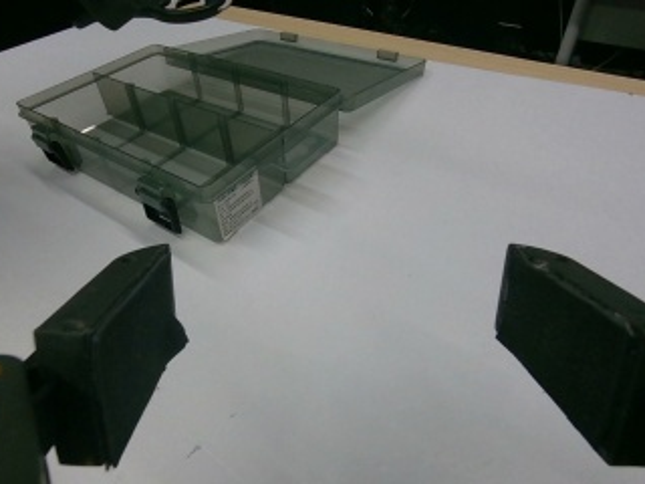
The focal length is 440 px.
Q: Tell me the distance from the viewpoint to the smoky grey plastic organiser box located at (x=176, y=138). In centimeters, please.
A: About 32.3 centimeters.
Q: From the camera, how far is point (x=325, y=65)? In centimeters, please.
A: About 41.4 centimeters.
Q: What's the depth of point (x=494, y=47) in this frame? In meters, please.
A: About 1.856 meters.
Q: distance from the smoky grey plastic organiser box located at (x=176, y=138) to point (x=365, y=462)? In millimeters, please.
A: About 259 millimeters.
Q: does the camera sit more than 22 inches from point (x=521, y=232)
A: No.
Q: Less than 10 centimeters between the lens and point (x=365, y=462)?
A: No.
